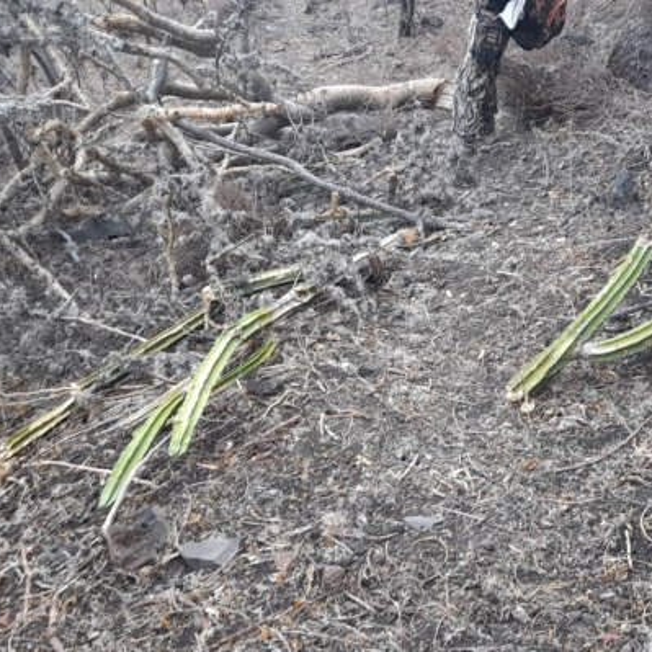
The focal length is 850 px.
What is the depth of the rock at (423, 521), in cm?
248.4
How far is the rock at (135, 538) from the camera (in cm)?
254.7
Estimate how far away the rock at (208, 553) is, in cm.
248.2
